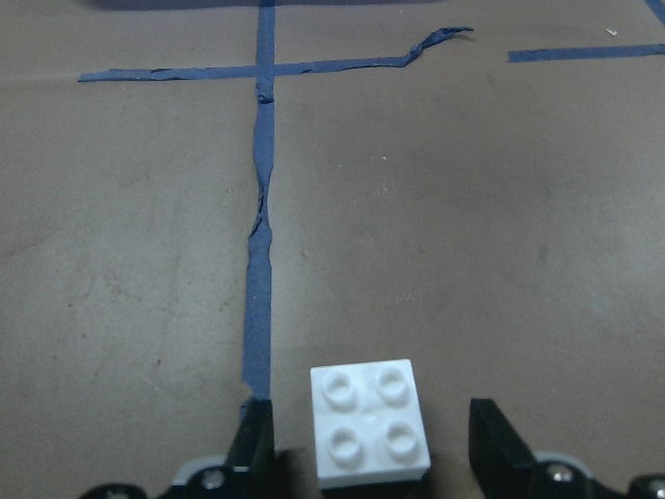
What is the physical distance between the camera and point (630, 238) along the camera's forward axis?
19.8cm

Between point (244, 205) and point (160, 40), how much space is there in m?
0.143

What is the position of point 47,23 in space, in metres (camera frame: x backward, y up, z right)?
(-0.299, 0.140, -0.183)

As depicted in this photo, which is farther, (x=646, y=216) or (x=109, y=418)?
(x=646, y=216)

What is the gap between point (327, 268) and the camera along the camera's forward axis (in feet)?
0.633

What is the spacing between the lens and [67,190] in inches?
8.64

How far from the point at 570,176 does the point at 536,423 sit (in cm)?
11.6

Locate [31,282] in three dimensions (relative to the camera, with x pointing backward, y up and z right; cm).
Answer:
(-19.2, -1.5, -12.3)

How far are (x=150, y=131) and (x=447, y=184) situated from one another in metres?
0.149

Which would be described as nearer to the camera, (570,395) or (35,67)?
(570,395)

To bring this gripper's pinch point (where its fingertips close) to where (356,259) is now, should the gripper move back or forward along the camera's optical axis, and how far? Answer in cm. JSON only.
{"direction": "forward", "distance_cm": 3.6}

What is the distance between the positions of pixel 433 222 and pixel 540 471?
0.377 ft

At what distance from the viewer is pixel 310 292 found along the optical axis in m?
0.187

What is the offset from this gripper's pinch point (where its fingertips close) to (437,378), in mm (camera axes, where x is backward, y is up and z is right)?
(-7, 14, 24)

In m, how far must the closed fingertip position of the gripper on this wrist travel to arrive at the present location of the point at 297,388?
0.028

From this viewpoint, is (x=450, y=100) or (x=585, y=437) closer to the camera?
(x=585, y=437)

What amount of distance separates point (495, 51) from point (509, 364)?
0.612 ft

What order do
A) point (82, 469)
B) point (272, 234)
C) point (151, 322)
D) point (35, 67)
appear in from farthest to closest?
point (35, 67)
point (272, 234)
point (151, 322)
point (82, 469)

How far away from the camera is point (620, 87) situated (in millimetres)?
253

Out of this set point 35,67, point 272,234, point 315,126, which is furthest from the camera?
point 35,67

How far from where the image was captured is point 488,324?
7.00 inches

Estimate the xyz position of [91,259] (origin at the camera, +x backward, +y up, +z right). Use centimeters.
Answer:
(-19.8, -0.5, -10.2)

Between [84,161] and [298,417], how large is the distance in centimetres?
16.1

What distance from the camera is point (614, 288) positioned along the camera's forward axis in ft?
0.608

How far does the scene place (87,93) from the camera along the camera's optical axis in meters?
0.259

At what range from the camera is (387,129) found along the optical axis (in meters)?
0.238

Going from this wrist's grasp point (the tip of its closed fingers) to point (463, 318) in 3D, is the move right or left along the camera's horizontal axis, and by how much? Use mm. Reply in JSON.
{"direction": "right", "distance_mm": 36}
